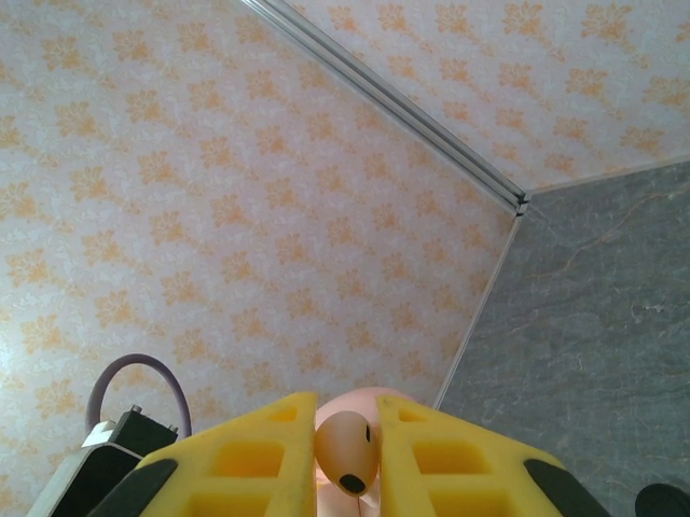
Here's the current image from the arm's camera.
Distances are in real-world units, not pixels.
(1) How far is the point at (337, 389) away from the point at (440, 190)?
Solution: ~42.9 centimetres
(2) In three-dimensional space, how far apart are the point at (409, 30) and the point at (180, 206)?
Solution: ~44.6 centimetres
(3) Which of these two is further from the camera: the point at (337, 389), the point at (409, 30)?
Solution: the point at (337, 389)
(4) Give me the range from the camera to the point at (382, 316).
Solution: ~78.3 centimetres
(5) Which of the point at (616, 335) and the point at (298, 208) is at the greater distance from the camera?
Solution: the point at (298, 208)
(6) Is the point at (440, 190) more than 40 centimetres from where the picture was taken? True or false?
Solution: true
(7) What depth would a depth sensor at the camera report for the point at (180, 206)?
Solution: ~66.5 centimetres
